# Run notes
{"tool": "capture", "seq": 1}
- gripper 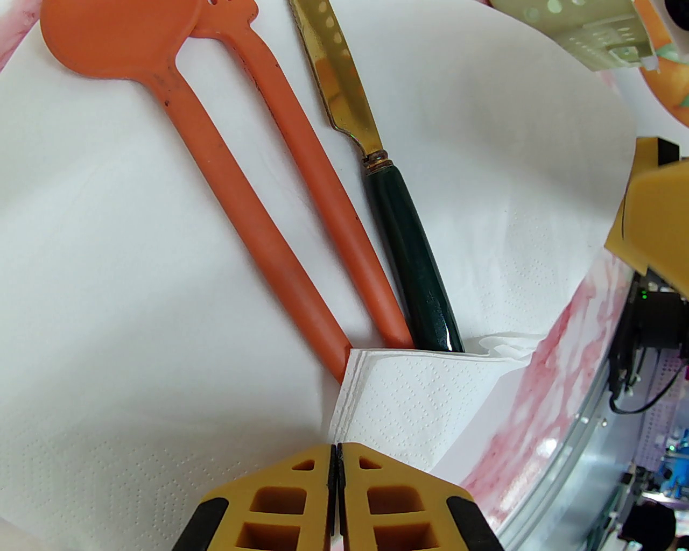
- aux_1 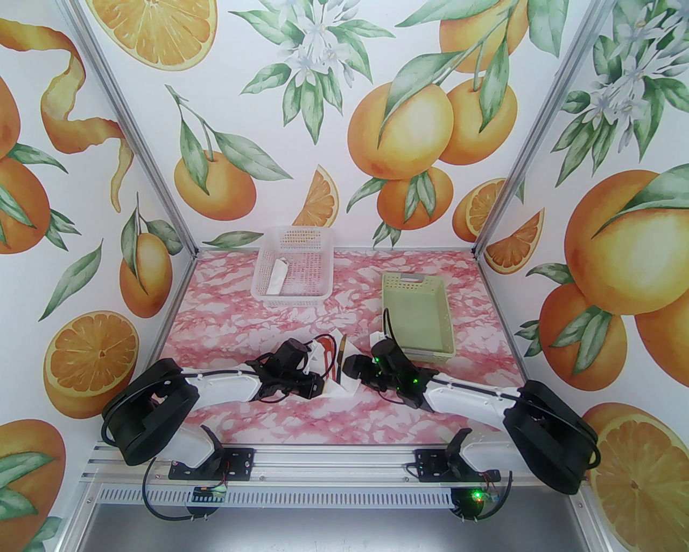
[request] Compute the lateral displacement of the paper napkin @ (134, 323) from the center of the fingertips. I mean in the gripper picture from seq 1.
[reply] left 3.7 cm
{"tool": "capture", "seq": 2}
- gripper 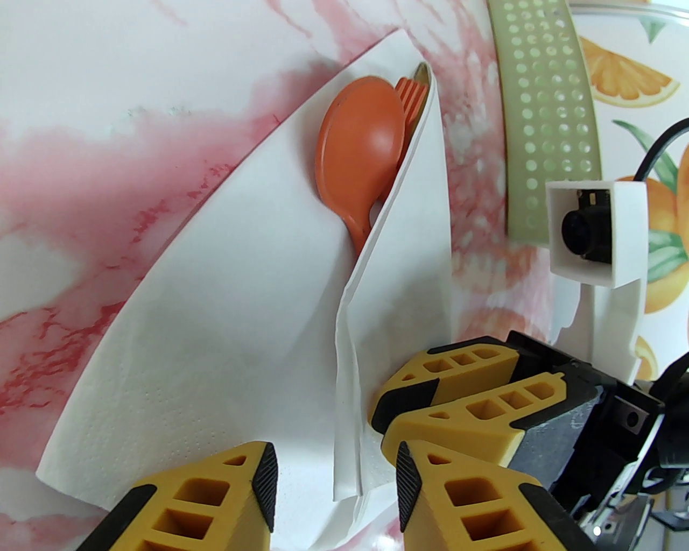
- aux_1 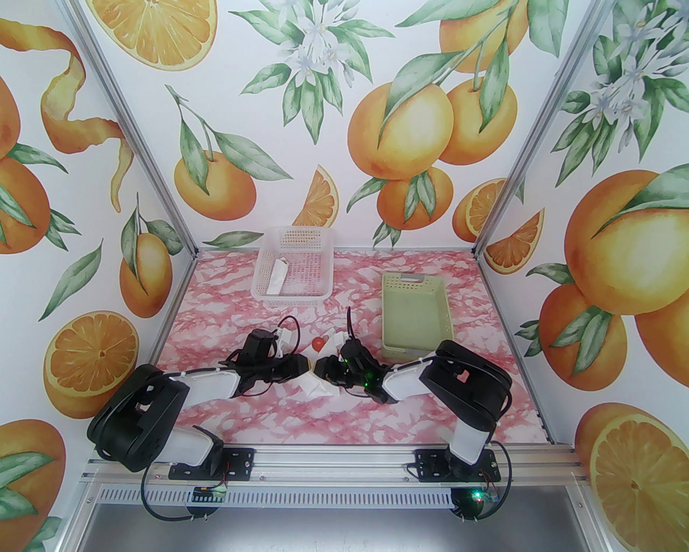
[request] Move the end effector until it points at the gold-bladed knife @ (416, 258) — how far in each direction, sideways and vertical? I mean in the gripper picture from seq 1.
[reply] right 2.8 cm, then up 4.3 cm
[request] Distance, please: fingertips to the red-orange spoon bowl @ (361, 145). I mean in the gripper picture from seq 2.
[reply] 8.8 cm
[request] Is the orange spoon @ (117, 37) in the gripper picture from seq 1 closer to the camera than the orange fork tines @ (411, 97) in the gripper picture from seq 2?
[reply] yep
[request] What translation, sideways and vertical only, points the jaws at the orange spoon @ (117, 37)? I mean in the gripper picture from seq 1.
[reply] left 4.3 cm, then up 10.5 cm
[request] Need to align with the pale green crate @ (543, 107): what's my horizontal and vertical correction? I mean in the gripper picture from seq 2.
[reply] right 17.9 cm, then up 9.9 cm
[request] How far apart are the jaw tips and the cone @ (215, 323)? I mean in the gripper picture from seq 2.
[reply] 4.3 cm
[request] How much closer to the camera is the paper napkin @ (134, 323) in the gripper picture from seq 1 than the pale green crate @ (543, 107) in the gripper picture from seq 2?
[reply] 16.0 cm
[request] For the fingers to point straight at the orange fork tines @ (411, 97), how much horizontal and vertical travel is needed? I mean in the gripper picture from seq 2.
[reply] right 3.6 cm, then up 8.7 cm
